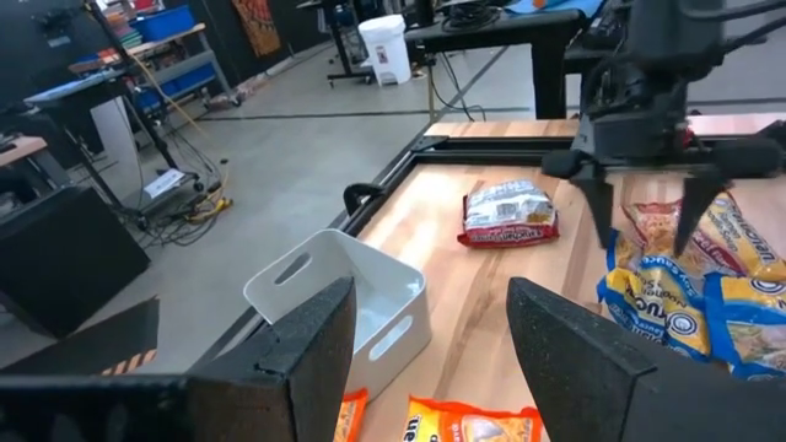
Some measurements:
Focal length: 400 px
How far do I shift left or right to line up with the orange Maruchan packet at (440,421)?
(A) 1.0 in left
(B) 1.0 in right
B
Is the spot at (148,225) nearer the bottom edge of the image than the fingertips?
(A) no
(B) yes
A
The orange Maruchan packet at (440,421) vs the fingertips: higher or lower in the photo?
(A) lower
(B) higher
A
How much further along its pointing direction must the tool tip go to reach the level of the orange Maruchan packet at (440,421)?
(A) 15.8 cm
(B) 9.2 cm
A
